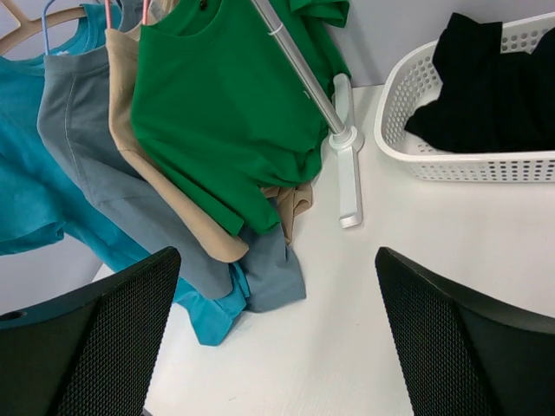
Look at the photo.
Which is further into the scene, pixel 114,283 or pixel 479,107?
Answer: pixel 479,107
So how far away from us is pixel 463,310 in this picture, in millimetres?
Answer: 79
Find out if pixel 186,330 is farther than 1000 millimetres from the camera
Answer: no
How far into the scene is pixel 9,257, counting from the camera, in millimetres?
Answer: 703
